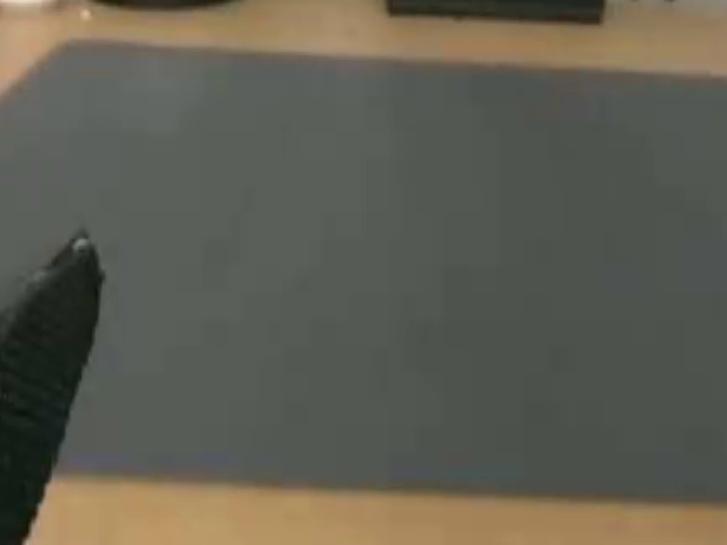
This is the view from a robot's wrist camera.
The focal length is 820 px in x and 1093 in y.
1. Tell me by how much the point at (490,241) is farther from the camera than the point at (27,308).
a. 0.270m
b. 0.469m
c. 0.089m
d. 0.155m
a
2. Tell me by how much the point at (164,121) is farther from the camera than the point at (403,303).
a. 0.151m
b. 0.675m
c. 0.319m
d. 1.428m
a
3. Tell me by how much the point at (72,72) is farther from the camera than the point at (482,286).
a. 0.109m
b. 0.203m
b
4. Measure the straight-line distance from the point at (482,286) to the mat located at (498,263).
0.020m
5. Not the pixel distance, the real one: how far is the point at (27,308) from the point at (490,241)?
a. 0.191m
b. 0.287m
c. 0.084m
d. 0.127m
b
6. I want to know how far the mat located at (498,263) is from the camera.
a. 0.079m
b. 0.744m
c. 0.353m
d. 0.167m
c
